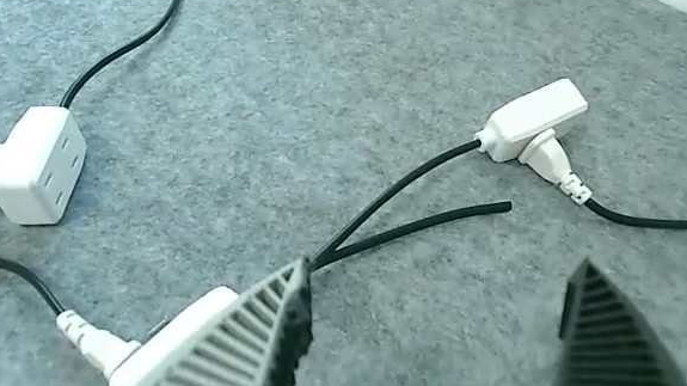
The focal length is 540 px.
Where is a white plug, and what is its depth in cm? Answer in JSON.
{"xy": [34, 169], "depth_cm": 21.8}
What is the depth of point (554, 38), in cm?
34.4
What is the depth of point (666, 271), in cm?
24.4
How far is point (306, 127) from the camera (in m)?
0.282
